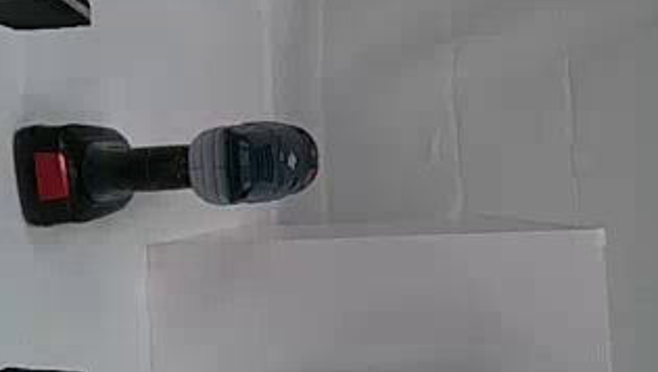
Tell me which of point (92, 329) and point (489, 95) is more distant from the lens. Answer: Point (489, 95)
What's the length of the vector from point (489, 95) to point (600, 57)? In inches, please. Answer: About 9.3 inches
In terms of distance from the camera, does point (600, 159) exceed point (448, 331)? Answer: Yep
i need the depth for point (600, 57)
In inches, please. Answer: About 38.1 inches
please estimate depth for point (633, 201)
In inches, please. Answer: About 37.1 inches
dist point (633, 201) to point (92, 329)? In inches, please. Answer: About 39.8 inches
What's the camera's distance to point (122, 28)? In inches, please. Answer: About 15.9 inches
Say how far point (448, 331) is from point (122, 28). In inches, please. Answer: About 15.6 inches
